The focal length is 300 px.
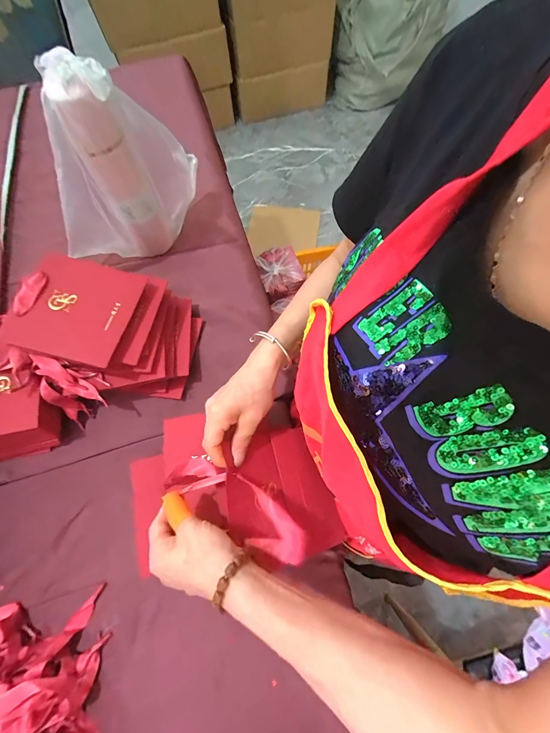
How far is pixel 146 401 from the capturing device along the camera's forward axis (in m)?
0.46

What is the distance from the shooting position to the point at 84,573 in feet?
1.26

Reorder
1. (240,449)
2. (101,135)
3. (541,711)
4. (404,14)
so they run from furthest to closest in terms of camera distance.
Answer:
(404,14) > (101,135) > (240,449) > (541,711)

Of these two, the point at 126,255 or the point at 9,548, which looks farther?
the point at 126,255

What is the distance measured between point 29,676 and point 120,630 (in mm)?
90

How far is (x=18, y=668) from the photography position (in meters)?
0.34

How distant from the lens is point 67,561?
15.38 inches

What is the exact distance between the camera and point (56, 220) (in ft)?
1.98

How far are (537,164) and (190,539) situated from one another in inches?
13.06

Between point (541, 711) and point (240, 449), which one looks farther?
point (240, 449)

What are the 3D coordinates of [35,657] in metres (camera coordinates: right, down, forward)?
(-0.281, 0.341, 0.351)

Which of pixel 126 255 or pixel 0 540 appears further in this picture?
pixel 126 255

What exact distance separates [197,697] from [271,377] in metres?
0.38

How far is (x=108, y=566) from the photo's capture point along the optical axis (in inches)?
15.34

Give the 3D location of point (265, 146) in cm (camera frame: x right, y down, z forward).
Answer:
(-6.5, -150.8, 205.4)

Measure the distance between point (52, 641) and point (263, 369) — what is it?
41.7 cm

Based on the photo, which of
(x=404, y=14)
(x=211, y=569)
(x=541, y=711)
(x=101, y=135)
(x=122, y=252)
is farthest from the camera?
(x=404, y=14)

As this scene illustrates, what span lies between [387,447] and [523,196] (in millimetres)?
142

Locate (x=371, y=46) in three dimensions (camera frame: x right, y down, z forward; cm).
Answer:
(59.6, -198.3, 185.4)

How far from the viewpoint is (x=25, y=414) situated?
1.277 feet

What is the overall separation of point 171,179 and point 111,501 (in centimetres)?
49.9

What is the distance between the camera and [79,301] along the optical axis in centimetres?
39.1

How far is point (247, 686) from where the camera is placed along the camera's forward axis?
0.34 metres
